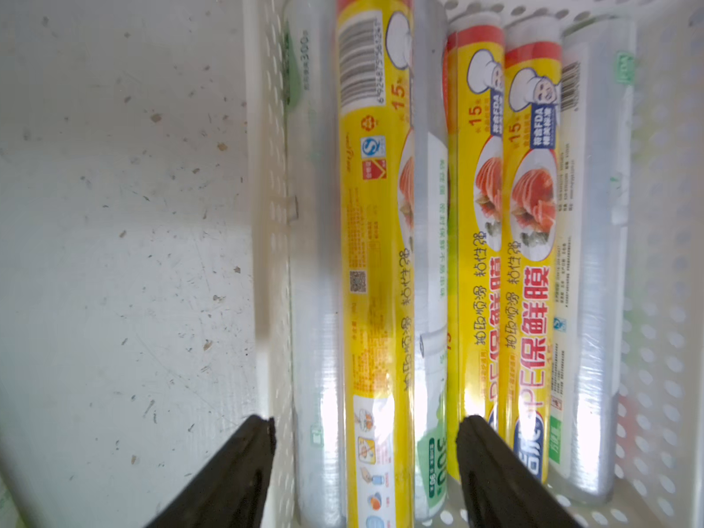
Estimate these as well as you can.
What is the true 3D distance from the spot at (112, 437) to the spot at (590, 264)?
35.3cm.
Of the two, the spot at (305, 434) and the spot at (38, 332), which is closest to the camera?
The spot at (305, 434).
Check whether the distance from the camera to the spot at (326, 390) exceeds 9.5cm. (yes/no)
Yes.
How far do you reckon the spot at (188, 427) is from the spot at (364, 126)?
23.0cm.
